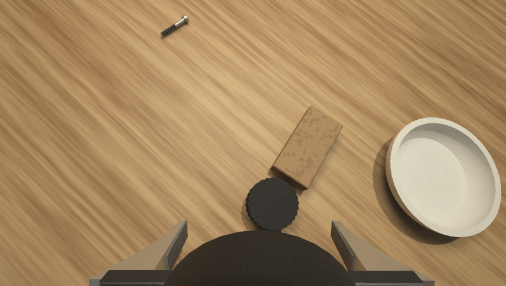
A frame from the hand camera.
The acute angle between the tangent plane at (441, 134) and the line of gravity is 32 degrees.
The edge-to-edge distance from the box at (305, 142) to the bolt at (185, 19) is 0.112 metres.
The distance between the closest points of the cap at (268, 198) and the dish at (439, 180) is 0.063 metres.
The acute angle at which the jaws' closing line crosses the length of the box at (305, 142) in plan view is 57 degrees.
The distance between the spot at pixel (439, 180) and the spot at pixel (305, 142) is 0.102 metres.
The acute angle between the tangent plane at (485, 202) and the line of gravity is 17 degrees.
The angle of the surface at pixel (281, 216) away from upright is 90 degrees.
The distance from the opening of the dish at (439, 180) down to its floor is 0.014 metres.
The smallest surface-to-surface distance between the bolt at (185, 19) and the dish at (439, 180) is 0.171 metres.
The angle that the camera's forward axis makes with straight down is 18 degrees.
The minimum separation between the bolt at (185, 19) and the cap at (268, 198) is 0.127 metres.
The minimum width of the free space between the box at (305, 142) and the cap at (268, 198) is 0.005 metres.
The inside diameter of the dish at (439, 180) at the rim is 0.071 metres.
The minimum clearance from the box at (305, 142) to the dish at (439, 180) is 0.034 metres.
